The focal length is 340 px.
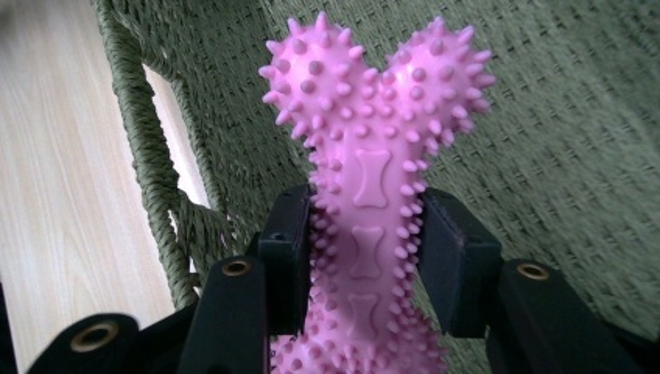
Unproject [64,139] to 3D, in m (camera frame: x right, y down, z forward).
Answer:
(-0.234, -0.042, 0.296)

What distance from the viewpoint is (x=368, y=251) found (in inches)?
3.01

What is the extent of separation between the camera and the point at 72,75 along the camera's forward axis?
1.014 ft

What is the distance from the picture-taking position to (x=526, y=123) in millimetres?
205

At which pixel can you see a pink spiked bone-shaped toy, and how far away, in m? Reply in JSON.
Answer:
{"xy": [371, 187], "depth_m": 0.075}

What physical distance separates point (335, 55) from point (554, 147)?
182 millimetres

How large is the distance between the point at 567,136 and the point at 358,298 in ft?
0.62

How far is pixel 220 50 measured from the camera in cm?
26.5

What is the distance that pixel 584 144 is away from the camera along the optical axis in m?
0.20

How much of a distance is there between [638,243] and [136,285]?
320 millimetres

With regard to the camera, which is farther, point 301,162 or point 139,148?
point 301,162

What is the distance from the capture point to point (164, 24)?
20.8 centimetres

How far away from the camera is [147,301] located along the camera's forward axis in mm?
245

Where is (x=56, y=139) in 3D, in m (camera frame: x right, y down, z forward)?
(-0.242, -0.042, 0.298)

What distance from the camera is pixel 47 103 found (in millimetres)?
310

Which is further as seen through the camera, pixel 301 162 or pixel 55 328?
pixel 55 328

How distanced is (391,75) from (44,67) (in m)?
0.39

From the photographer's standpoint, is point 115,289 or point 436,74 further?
point 115,289
